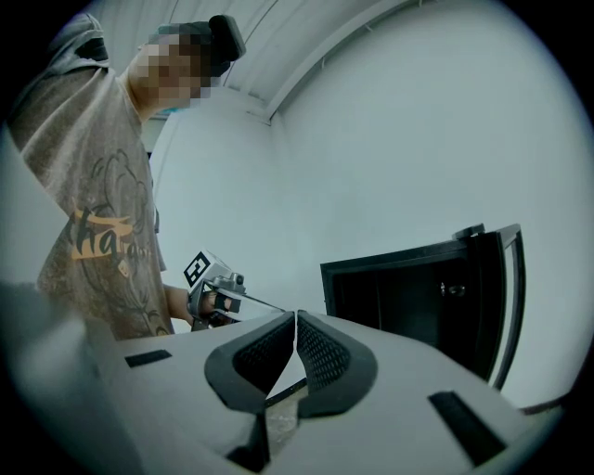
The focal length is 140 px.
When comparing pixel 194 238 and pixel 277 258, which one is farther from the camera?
pixel 277 258

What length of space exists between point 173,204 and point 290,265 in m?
0.87

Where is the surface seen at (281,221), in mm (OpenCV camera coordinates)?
(-123, -149, 1089)

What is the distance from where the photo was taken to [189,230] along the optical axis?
2.231ft

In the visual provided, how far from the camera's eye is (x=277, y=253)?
0.99 m

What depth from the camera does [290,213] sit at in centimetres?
108.1

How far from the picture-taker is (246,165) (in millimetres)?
1017

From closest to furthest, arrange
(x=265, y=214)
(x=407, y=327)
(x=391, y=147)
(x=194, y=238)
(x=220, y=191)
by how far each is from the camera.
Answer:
(x=407, y=327) → (x=391, y=147) → (x=194, y=238) → (x=220, y=191) → (x=265, y=214)

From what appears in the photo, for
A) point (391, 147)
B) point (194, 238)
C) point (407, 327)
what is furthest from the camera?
point (194, 238)

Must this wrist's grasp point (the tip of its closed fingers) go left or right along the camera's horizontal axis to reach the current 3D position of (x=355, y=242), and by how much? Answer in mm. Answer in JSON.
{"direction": "right", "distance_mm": 315}

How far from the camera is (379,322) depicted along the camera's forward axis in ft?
1.71

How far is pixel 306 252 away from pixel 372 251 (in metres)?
0.45

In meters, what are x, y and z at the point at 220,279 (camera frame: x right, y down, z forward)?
(-0.117, 0.060, 0.194)

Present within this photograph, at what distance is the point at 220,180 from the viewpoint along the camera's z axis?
859 mm

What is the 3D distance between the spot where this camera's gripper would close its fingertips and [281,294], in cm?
88.5

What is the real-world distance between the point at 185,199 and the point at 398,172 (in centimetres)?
115.8

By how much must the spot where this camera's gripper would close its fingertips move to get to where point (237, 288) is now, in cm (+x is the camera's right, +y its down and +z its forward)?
(-9.6, 2.9, 11.7)

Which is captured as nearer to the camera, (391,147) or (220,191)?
(391,147)

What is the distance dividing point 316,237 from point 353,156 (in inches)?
21.74

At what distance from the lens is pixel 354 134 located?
2.268 ft

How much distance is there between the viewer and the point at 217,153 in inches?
34.72

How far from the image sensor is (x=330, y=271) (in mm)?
367

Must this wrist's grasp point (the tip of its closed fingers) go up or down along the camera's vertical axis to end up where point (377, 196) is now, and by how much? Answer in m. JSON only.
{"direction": "up", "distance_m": 0.270}

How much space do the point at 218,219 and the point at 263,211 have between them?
1.077ft

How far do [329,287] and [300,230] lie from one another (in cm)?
67.9

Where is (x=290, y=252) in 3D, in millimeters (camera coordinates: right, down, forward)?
(-49, 97, 1066)
